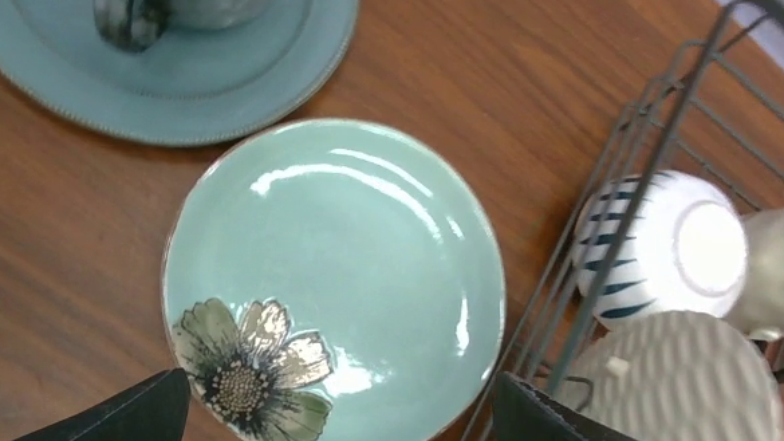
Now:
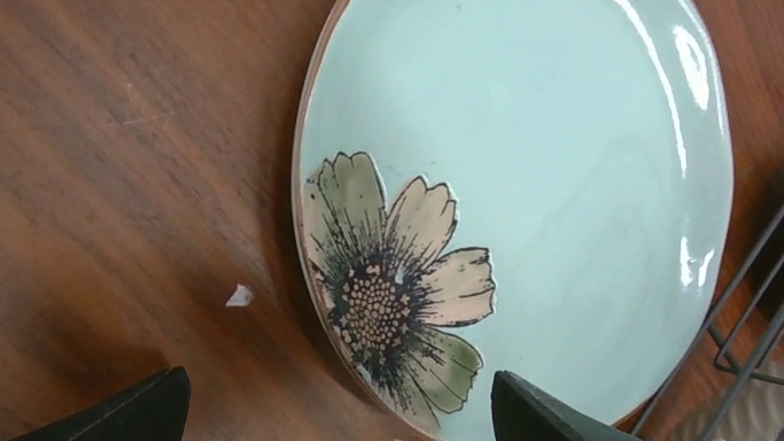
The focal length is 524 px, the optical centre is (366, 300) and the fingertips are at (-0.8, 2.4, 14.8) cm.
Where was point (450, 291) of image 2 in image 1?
[296, 364]
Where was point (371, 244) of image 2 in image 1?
[232, 349]
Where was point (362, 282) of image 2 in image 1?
[228, 373]
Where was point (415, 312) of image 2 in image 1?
[272, 383]
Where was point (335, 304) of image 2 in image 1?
[206, 390]
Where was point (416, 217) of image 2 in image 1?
[259, 325]
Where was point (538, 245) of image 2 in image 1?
[356, 321]
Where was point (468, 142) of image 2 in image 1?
[286, 272]
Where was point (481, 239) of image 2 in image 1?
[311, 326]
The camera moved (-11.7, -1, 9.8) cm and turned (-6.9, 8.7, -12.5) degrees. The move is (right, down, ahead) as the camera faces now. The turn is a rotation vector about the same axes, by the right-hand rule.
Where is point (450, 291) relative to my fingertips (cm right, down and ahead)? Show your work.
Match in image 1: (296, 364)
Lens distortion: small
With the camera's turn undone = (296, 364) rotated by (6.9, -8.7, 12.5) degrees = (208, 276)
Disparity in x = 208 - 450 = -242 px
Pixels from centre = 208 - 366 = -158 px
Depth = (focal length * move right - pixels from centre * move ahead) / disparity = (524 * (-11.7) - (-158) * 9.8) / (-242) = (-6130.8 - (-1548.4)) / (-242) = -4582.4 / (-242) = 18.9 cm
Right of the camera = (x - centre x) * depth / focal length = (450 - 366) * 18.9 / 524 = 3.0 cm
Down from the camera = (y - centre y) * depth / focal length = (291 - 300) * 18.9 / 524 = -0.3 cm
Offset = (right, down, depth) - fingertips = (3.0, -0.3, 18.9) - (-0.8, 2.4, 14.8) = (3.8, -2.7, 4.1) cm
Between the fingers? no
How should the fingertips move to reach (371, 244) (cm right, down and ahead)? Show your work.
Match in image 1: (232, 349)
Lens distortion: small
With the camera's turn undone = (232, 349) rotated by (6.9, -8.7, 12.5) degrees = (143, 246)
Disparity in x = 143 - 371 = -228 px
Pixels from centre = 143 - 366 = -223 px
Depth = (focal length * move right - pixels from centre * move ahead) / disparity = (524 * (-11.7) - (-223) * 9.8) / (-228) = (-6130.8 - (-2185.4)) / (-228) = -3945.4 / (-228) = 17.3 cm
Right of the camera = (x - centre x) * depth / focal length = (371 - 366) * 17.3 / 524 = 0.2 cm
Down from the camera = (y - centre y) * depth / focal length = (244 - 300) * 17.3 / 524 = -1.8 cm
Offset = (right, down, depth) - fingertips = (0.2, -1.8, 17.3) - (-0.8, 2.4, 14.8) = (1.0, -4.2, 2.5) cm
Between the fingers? no
